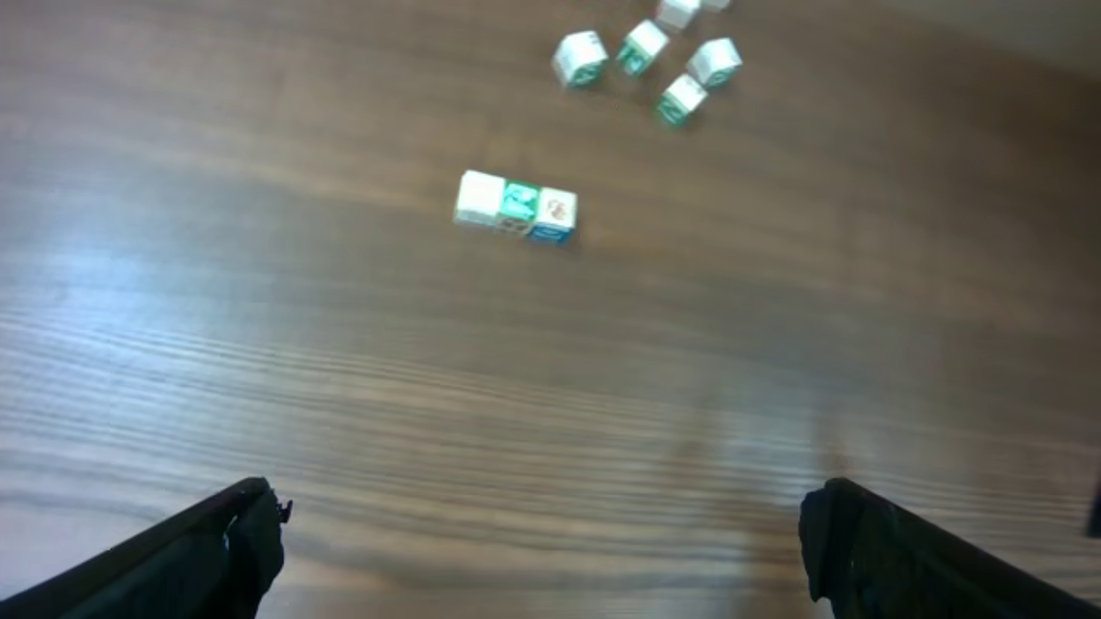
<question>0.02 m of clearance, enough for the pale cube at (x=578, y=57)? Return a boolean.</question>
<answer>false</answer>
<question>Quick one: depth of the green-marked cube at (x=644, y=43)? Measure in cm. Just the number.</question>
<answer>51.5</answer>
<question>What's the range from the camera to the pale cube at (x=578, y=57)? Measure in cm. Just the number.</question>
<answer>49.0</answer>
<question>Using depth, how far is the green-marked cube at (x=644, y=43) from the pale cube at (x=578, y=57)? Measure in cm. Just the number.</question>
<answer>7.1</answer>
